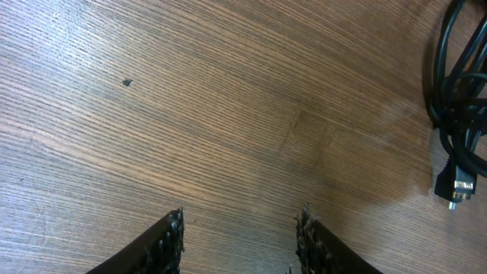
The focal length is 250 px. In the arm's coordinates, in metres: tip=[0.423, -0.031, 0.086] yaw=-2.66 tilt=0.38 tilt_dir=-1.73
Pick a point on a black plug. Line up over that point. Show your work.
Black plug: at (455, 180)
Where the gripper would land: (212, 162)
Offset right in the picture: about 0.221 m
Offset up in the picture: about -0.023 m
Picture right, in the arm's axes = (cos(yaw), sin(yaw)) = (cos(-2.66), sin(-2.66)) = (-0.886, -0.463)
Picture up, in the arm's axes = (-sin(yaw), cos(yaw)) = (0.463, -0.886)
Move = offset right * picture right + offset up * picture up = 0.221 * (-0.886, -0.463) + (-0.023) * (0.463, -0.886) = (-0.206, -0.082) m
Target = tip + move = (0.423, -0.031) + (-0.206, -0.082) = (0.217, -0.113) m
Length of the move = sqrt((-0.206)^2 + (-0.082)^2) = 0.222 m
Lined up to begin with (within 0.02 m)? 0.222 >= 0.02, so no
